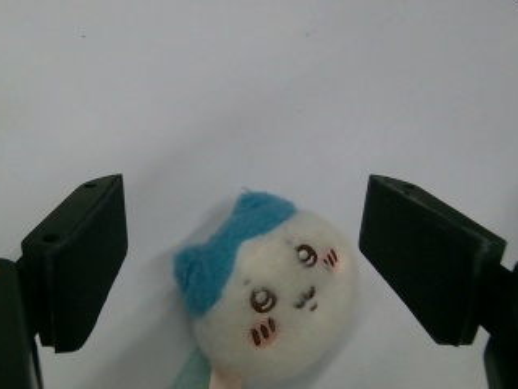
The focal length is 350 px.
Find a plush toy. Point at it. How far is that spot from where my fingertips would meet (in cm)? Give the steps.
Where the fingertips would meet: at (251, 218), depth ≈ 11.4 cm
Plush toy: at (267, 277), depth ≈ 11.0 cm
Forward = object depth - fingertip depth = 11.0 - 11.4 = -0.4 cm
Right of the fingertips ≈ 0.5 cm
Down from the fingertips ≈ 1.8 cm
Distance = √(forward² + right² + down²) = √((-0.4)² + 0.5² + 1.8²) = 1.9 cm
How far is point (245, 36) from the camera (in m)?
0.205
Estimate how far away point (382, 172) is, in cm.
17.5
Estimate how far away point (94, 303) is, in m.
0.084
